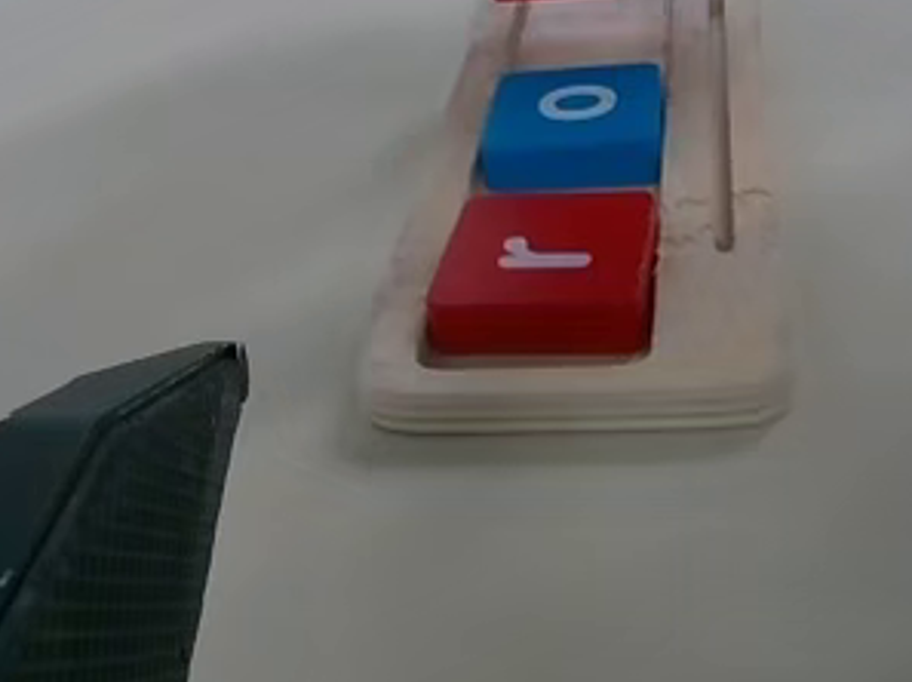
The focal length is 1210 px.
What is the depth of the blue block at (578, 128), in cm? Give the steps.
Real size ≈ 3.1 cm
Endpoints: (484, 134), (662, 123)
Size in pixels = sqrt((662 - 484)^2 + (134 - 123)^2) = 178 px
Distance from the camera = focal length * real size / size in pixels = 1210 * 3.1 / 178 = 21.1 cm
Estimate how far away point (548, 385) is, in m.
0.163
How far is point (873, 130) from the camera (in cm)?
22.1
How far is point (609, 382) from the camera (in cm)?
16.1
